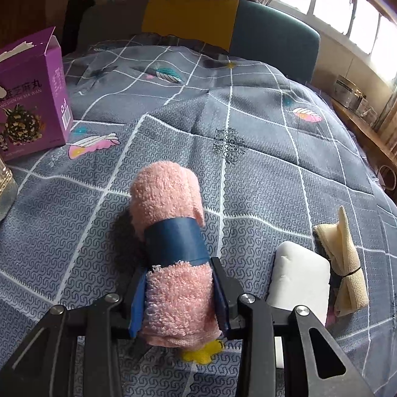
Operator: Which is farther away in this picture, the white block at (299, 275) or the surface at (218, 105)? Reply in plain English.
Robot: The surface at (218, 105) is the farther one.
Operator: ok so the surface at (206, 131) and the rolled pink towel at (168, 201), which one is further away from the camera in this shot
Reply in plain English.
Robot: It would be the surface at (206, 131).
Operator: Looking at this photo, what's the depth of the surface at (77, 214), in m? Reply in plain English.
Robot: About 0.132 m.
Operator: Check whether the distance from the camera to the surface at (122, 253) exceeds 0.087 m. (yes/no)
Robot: yes
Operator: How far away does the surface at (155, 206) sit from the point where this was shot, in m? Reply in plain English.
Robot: It's 0.112 m away.
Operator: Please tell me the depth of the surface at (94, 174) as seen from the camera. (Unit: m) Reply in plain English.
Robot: Approximately 0.156 m.
